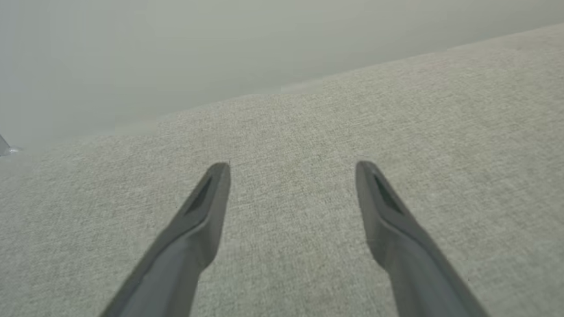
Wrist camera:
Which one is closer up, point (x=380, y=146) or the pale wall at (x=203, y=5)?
Point (x=380, y=146)
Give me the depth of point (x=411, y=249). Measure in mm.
Approximately 77 mm
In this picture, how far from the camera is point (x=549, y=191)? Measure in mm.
Approximately 137 mm
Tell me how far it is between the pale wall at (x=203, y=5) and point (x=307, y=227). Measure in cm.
Approximately 42 cm
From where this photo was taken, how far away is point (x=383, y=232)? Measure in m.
Approximately 0.08 m
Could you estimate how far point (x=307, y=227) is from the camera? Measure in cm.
Approximately 14 cm
